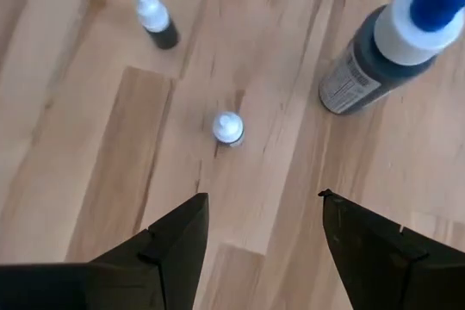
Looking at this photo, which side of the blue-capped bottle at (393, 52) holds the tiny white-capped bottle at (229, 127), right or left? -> left
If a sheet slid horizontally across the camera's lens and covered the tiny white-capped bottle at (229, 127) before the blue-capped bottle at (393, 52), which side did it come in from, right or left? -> left
